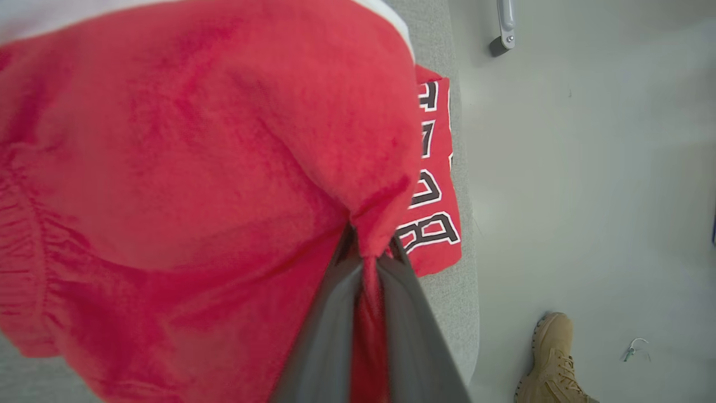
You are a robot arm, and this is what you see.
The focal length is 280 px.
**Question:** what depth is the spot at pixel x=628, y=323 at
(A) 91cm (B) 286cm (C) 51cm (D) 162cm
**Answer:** A

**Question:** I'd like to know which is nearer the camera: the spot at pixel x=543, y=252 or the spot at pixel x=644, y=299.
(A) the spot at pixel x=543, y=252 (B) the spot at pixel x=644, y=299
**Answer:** A

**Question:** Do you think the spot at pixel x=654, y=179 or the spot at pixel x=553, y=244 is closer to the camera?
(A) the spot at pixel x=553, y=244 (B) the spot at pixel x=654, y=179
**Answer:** A

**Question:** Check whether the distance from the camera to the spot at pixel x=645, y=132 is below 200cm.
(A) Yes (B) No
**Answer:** A

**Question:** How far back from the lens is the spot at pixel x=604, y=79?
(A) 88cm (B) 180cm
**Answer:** A

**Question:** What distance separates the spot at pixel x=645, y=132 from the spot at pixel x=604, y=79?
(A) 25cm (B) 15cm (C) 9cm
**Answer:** A

